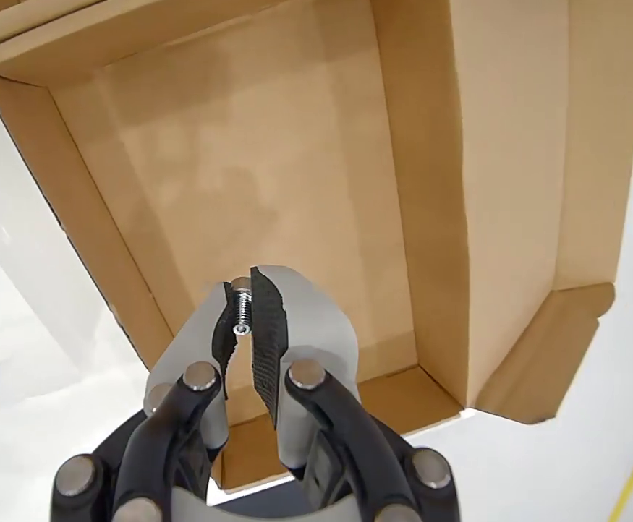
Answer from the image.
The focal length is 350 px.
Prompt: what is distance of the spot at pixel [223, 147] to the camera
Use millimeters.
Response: 232 millimeters

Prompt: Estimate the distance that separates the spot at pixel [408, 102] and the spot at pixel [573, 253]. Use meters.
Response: 0.285 meters

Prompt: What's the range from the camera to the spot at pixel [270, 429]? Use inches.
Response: 12.1 inches

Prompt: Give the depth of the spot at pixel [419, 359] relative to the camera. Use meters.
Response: 0.341 meters

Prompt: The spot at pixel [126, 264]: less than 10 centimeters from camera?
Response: no

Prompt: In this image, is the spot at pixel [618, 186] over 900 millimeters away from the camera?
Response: no

